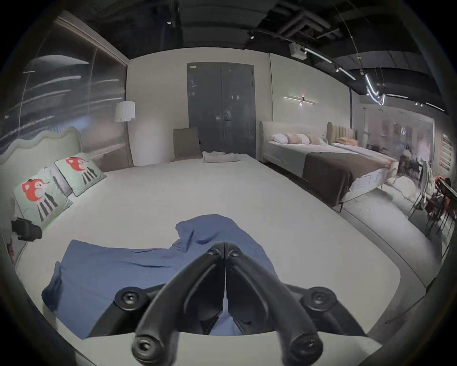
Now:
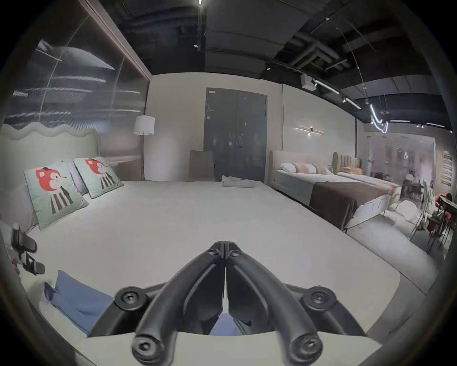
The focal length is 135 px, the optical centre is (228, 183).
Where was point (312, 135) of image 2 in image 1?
[304, 105]
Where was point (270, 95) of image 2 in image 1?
[256, 65]
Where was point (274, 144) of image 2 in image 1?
[263, 114]
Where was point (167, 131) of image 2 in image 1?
[150, 113]
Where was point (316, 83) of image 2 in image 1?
[306, 51]
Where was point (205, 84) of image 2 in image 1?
[186, 60]
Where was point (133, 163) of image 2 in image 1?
[119, 151]
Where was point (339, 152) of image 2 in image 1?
[333, 122]
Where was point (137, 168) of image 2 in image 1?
[123, 155]
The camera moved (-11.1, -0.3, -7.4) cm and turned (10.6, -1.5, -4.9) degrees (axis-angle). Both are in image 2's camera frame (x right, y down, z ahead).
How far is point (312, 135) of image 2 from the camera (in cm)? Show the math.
In image 1: (304, 105)
Lens distortion: too large to triangulate
Estimated depth ≈ 311.3 cm
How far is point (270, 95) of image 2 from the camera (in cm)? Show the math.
In image 1: (256, 65)
Lens distortion: too large to triangulate
Estimated depth ≈ 274.9 cm
